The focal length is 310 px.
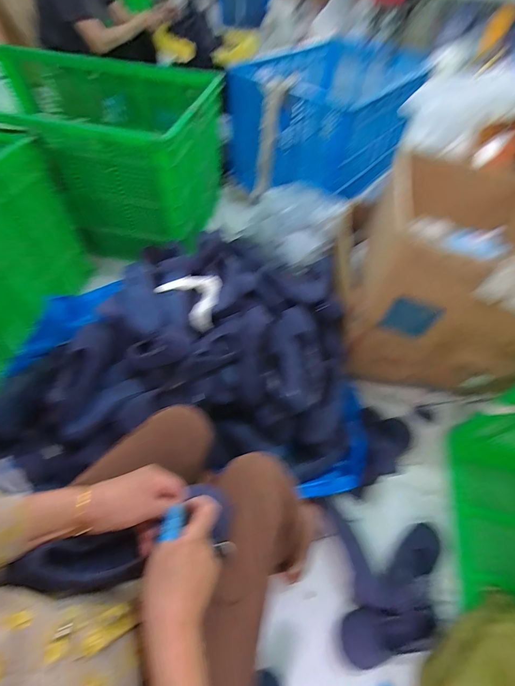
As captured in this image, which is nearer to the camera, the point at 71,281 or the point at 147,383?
the point at 147,383

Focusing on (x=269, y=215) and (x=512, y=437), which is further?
(x=269, y=215)

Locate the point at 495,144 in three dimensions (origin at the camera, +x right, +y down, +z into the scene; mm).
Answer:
(1154, -965, 1541)

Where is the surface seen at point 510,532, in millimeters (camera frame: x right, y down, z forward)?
(710, 531, 885)

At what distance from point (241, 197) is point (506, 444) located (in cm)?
163.8

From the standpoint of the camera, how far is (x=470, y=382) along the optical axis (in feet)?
3.413

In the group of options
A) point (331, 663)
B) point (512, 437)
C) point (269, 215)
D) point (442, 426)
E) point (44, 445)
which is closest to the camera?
point (331, 663)

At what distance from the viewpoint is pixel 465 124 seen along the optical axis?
137.6cm

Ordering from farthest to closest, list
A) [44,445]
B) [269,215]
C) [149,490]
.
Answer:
1. [269,215]
2. [44,445]
3. [149,490]

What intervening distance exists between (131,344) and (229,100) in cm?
160.0

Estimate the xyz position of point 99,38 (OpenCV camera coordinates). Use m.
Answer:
(-0.751, -1.445, 1.494)

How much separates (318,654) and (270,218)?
1479 millimetres

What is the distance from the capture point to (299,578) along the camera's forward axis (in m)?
0.741

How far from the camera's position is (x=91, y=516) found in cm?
34.6

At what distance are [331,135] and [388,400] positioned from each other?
1.290 meters

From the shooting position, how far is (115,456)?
49.1 cm

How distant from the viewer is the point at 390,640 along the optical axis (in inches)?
27.59

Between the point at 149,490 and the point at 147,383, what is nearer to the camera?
the point at 149,490

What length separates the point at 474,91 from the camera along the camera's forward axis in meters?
1.331

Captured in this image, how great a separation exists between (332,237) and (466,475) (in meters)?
1.003

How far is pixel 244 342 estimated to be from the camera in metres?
0.840

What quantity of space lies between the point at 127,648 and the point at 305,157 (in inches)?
73.12

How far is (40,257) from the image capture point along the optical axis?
4.126 feet
